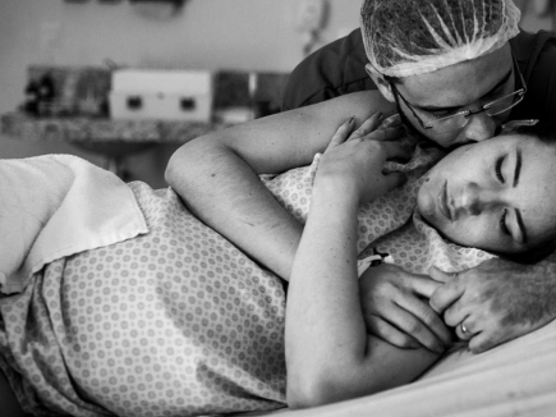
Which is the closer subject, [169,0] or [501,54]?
[501,54]

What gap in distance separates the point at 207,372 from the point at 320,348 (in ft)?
0.61

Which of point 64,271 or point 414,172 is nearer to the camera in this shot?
point 64,271

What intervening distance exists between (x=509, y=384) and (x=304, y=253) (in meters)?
0.37

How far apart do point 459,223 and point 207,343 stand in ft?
1.50

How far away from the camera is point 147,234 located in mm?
1228

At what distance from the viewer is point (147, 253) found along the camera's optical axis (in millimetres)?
1187

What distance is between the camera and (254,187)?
4.26ft

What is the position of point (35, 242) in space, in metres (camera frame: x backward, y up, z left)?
(-1.26, -0.05, 0.39)

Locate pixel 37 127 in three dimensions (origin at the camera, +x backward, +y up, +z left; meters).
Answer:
(-3.56, 0.37, 1.09)

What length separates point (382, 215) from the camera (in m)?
1.34

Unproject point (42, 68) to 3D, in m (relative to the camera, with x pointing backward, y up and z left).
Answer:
(-4.07, 0.73, 1.23)

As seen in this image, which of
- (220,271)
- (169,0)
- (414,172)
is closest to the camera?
(220,271)

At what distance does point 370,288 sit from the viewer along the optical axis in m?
1.12

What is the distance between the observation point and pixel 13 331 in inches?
45.6

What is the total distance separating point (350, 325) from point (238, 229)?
0.30m

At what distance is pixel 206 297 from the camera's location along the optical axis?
3.81 feet

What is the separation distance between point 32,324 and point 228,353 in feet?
1.01

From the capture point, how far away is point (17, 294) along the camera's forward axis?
1212mm

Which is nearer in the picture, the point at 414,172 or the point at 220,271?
the point at 220,271

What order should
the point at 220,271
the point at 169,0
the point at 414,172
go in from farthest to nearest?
the point at 169,0 → the point at 414,172 → the point at 220,271

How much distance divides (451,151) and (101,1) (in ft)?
10.1

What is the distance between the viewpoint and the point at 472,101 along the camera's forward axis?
4.51ft
